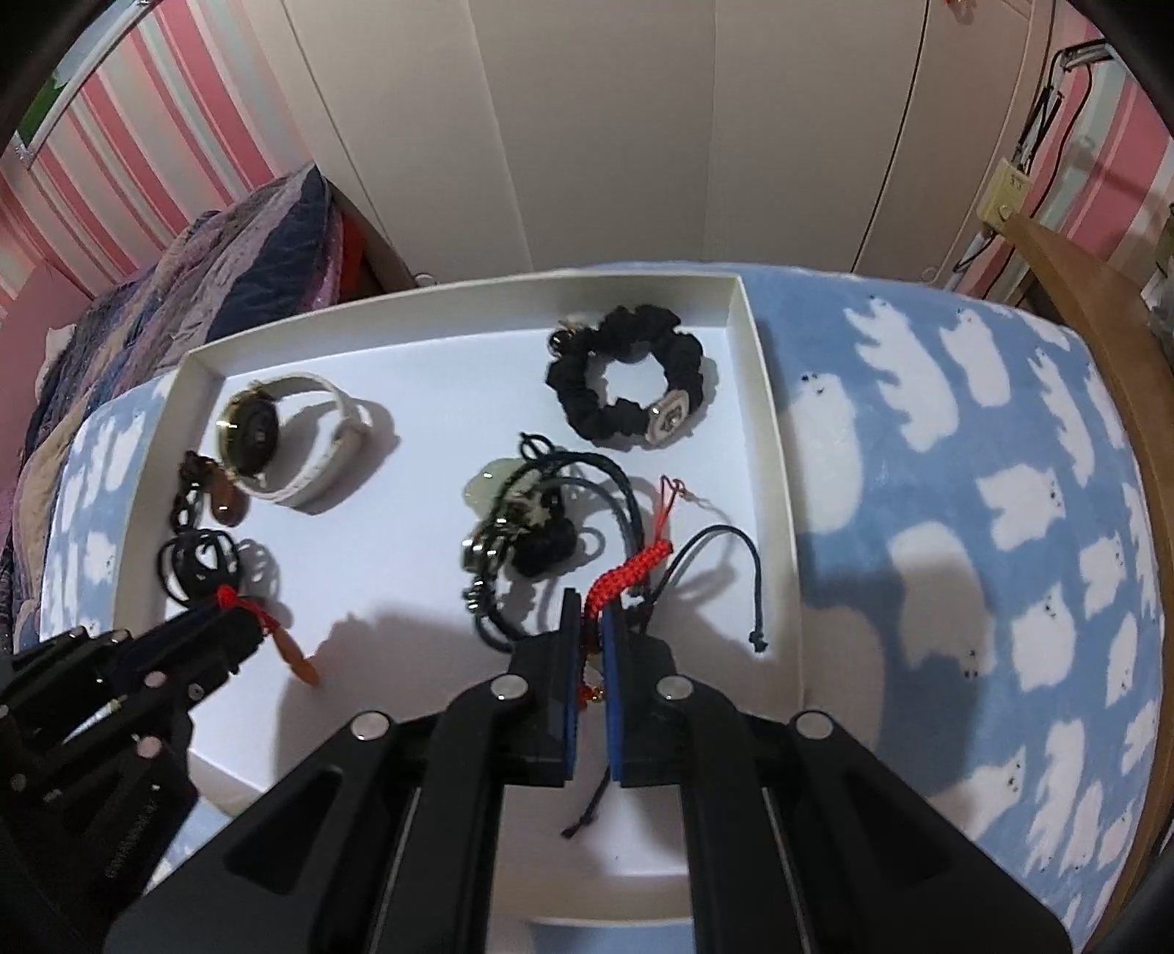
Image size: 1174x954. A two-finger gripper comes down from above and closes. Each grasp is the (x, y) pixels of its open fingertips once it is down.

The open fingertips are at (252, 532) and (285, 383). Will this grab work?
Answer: Yes

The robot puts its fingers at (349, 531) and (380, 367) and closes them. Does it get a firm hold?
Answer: No

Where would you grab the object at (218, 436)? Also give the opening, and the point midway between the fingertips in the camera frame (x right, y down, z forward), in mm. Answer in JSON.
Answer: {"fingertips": [[253, 525], [349, 374]], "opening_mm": 86, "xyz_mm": [-135, -15, 179]}

